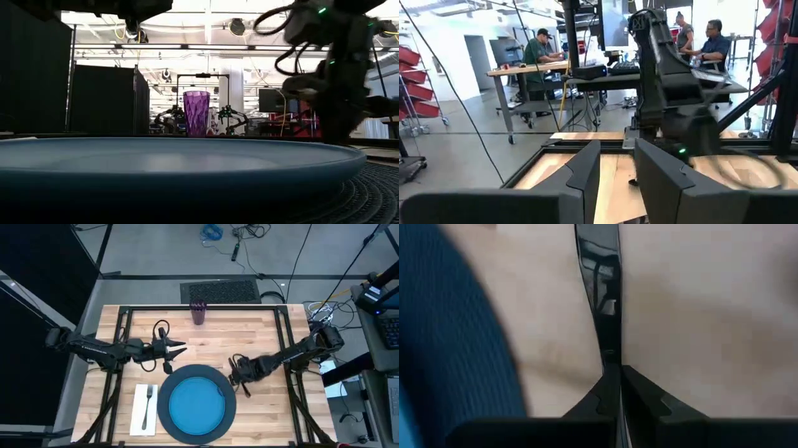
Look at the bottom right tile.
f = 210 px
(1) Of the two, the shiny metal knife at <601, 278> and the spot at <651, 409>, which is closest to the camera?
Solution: the spot at <651, 409>
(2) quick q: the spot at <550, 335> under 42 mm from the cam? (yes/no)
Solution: no
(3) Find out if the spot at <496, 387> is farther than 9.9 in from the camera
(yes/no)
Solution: no
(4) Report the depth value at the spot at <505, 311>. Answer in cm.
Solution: 10.3 cm
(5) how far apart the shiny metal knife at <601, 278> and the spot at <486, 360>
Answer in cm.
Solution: 7.7 cm
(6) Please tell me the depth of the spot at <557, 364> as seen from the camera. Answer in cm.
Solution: 10.4 cm
